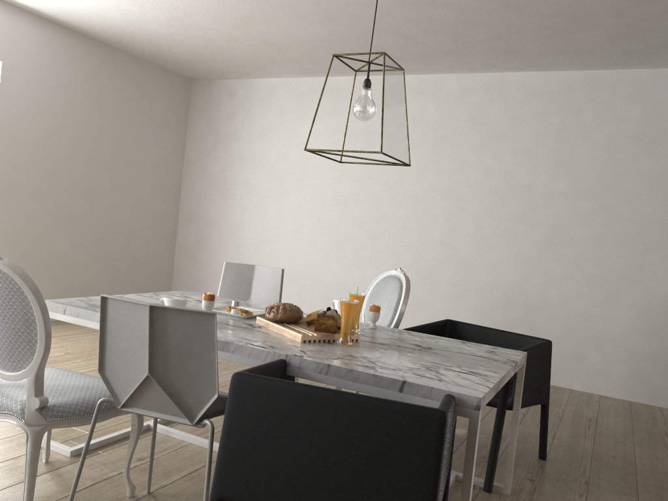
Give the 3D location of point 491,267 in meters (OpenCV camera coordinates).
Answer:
(1.25, 0.14, 4.59)

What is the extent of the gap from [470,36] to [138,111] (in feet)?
10.2

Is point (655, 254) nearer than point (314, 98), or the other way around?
point (655, 254)

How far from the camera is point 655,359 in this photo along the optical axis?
4.08 m

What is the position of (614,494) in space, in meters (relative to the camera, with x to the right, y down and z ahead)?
(1.19, 1.04, 2.45)

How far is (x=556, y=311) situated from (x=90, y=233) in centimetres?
391

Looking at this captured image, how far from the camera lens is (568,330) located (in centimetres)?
433

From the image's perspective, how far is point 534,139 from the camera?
4.46 meters

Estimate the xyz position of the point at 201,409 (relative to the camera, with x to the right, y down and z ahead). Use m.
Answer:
(-0.37, 0.44, 1.60)

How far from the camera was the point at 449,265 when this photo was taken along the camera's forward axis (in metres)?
4.75

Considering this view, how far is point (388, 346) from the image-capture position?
2.15m

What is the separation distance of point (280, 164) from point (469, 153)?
5.86 feet

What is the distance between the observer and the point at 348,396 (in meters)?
1.43

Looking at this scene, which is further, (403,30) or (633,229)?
(633,229)

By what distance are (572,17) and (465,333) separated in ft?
6.48

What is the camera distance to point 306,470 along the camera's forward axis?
4.67 ft

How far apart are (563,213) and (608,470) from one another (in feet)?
7.02

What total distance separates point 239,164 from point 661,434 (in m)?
4.13

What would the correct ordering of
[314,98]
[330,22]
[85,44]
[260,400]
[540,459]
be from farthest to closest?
[314,98] → [85,44] → [330,22] → [540,459] → [260,400]

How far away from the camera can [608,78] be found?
424 cm

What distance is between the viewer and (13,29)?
13.9 feet

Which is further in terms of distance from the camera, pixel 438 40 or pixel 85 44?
pixel 85 44

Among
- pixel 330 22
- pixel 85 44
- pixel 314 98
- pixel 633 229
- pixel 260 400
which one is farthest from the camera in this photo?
pixel 314 98
